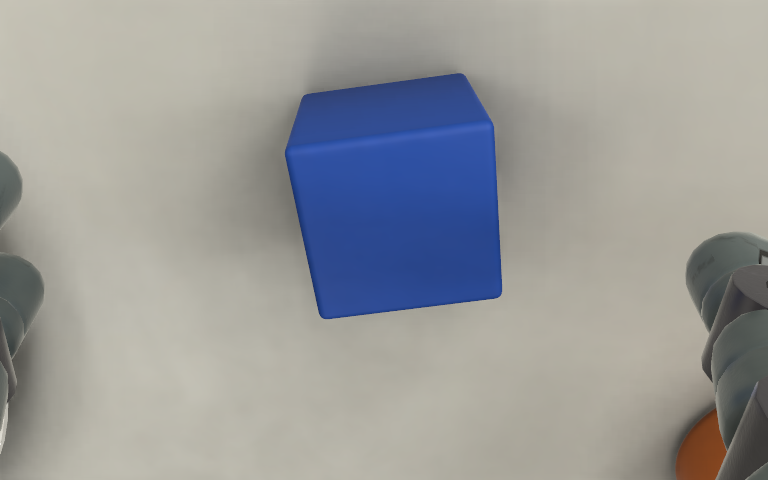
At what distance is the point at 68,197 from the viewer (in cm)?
19.1

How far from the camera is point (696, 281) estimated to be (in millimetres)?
125

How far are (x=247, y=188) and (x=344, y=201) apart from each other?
58 mm

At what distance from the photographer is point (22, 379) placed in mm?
222

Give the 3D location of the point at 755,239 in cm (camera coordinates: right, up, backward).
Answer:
(7.3, 0.0, -12.5)

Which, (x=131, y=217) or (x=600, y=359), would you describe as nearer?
(x=131, y=217)

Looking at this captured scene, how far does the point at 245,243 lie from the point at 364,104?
0.066 metres

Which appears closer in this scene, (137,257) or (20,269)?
(20,269)

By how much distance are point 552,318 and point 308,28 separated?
12.2 centimetres

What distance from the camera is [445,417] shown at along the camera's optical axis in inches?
9.28

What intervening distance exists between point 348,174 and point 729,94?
0.117 meters

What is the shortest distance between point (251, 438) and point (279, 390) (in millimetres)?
26

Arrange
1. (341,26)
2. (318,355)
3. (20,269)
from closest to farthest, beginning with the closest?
(20,269) → (341,26) → (318,355)

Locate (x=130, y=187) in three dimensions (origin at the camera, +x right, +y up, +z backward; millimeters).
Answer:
(-75, 16, -190)

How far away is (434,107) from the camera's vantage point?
0.491ft

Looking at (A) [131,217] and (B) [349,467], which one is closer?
(A) [131,217]

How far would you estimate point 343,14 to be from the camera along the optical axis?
169 millimetres

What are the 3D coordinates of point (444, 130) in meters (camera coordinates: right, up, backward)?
(0.013, 0.023, -0.137)

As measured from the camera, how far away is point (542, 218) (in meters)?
0.198

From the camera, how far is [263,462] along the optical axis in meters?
0.244

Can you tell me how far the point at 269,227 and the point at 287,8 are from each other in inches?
2.56

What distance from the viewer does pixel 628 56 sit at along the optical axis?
0.577ft

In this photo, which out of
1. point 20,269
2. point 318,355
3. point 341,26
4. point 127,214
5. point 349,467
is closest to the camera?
point 20,269
